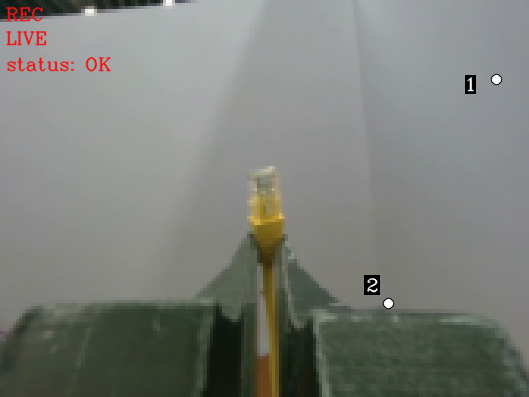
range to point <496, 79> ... 0.487 m
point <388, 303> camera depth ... 0.993 m
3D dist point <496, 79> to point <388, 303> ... 0.709 m
